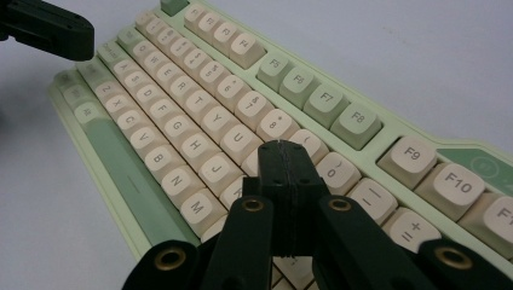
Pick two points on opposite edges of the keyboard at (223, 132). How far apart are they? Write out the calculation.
Physical size ≈ 24.3 cm
Edge pixels: (63, 123), (490, 147)
Size in pixels = √((490 - 63)² + (147 - 123)²) = 428 px
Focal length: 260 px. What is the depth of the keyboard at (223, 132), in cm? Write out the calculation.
Distance from the camera = focal length × physical size / size in pixels = 260 × 24.3 / 428 = 14.8 cm
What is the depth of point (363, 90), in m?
0.176
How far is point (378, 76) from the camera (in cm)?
18.0
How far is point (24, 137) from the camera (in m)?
0.210
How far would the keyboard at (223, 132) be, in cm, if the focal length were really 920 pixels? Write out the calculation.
Distance from the camera = focal length × physical size / size in pixels = 920 × 24.3 / 428 = 52.2 cm
